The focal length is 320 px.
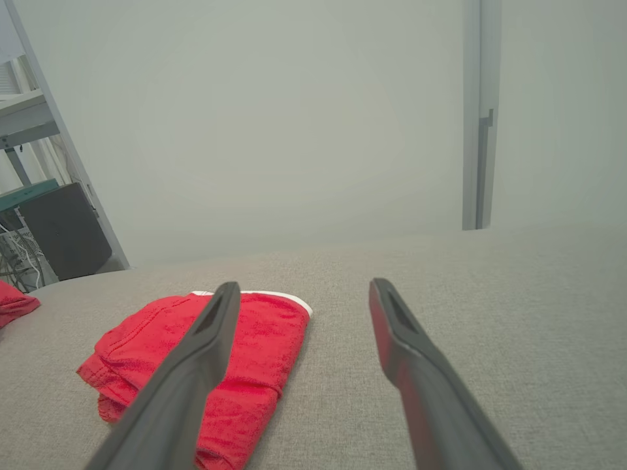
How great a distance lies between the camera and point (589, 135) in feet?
2.235

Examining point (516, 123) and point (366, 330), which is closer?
point (366, 330)

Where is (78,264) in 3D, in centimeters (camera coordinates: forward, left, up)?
(159.1, 121.1, -15.2)

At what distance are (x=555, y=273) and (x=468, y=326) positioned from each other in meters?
0.139

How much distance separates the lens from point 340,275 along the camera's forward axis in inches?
16.00

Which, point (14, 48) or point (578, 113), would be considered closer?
point (578, 113)

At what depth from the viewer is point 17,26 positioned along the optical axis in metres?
0.730

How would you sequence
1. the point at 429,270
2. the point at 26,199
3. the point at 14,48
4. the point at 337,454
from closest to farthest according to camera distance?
the point at 337,454 < the point at 429,270 < the point at 14,48 < the point at 26,199

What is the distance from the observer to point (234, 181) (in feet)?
2.678

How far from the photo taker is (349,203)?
803 millimetres

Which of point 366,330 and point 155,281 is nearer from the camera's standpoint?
point 366,330

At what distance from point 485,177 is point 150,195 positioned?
829 millimetres

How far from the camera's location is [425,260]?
41.1 cm

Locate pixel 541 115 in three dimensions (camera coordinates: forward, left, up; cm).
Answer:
(68.0, -46.0, 24.0)

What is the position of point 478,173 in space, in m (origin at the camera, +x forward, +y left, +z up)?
(0.744, -0.365, 0.134)

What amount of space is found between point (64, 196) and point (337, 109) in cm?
158.8

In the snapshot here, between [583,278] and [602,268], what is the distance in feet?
0.107

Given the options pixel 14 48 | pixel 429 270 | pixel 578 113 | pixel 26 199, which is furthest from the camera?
pixel 26 199

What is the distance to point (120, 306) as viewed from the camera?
0.426 m

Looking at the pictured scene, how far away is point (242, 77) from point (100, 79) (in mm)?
347

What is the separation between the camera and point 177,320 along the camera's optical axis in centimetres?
28.2

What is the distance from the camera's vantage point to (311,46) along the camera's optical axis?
0.685 m

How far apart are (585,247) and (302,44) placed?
609 millimetres
